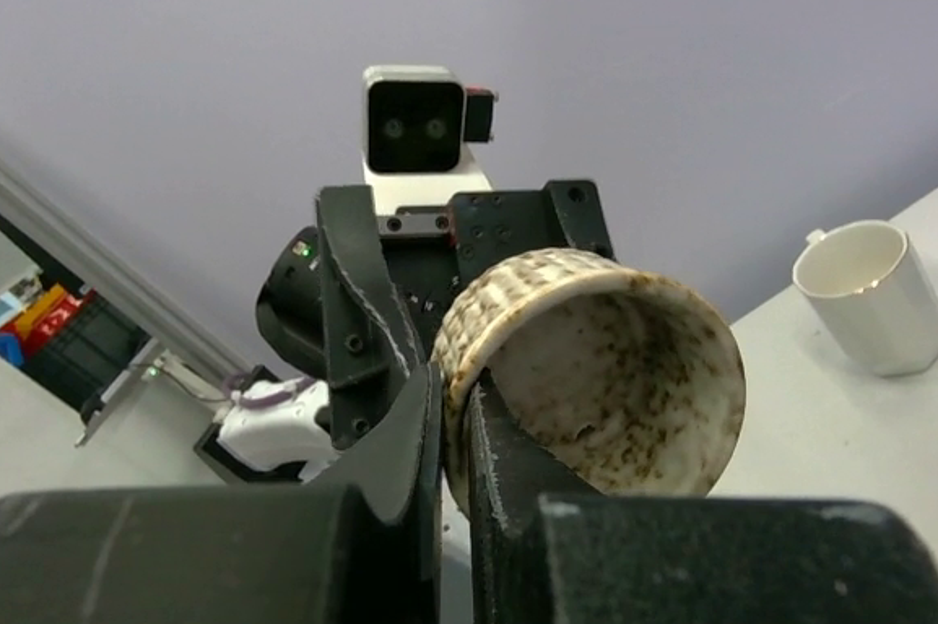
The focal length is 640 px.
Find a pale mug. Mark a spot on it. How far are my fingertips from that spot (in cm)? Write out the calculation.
Where the fingertips would meet: at (454, 371), depth ≈ 14.9 cm
Pale mug: at (886, 317), depth ≈ 47.4 cm
Forward = object depth − fingertip depth = 47.4 − 14.9 = 32.5 cm
Right of the fingertips ≈ 32.1 cm
Down from the fingertips ≈ -0.1 cm
Distance = √(forward² + right² + down²) = √(32.5² + 32.1² + (-0.1)²) = 45.7 cm
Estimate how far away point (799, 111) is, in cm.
63.7
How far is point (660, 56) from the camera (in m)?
0.610
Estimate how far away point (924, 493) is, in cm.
44.7
